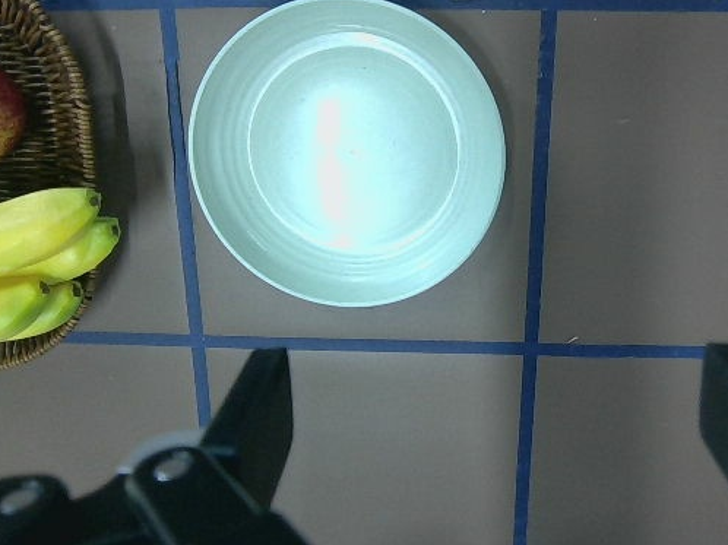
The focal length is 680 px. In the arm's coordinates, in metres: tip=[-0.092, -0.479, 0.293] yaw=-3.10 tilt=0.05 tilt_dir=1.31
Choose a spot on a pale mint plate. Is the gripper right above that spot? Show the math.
Pale mint plate: at (348, 145)
Going straight down, the gripper lands at: (481, 141)
Gap right in the picture ≈ -0.085 m
Gap up in the picture ≈ -0.003 m
Picture right, in the arm's axes = (cos(yaw), sin(yaw)) = (cos(-3.10), sin(-3.10)) = (-0.999, -0.042)
Picture up, in the arm's axes = (-sin(yaw), cos(yaw)) = (0.042, -0.999)
Move = gap right × picture right + gap up × picture up = -0.085 × (-0.999, -0.042) + (-0.003) × (0.042, -0.999) = (0.085, 0.007) m
Target = tip + move = (-0.092, -0.479) + (0.085, 0.007) = (-0.007, -0.472) m
Length of the move = √(0.085² + 0.007²) = 0.085 m
Lined up (within 0.02 m)? 0.085 ≥ 0.02, so no
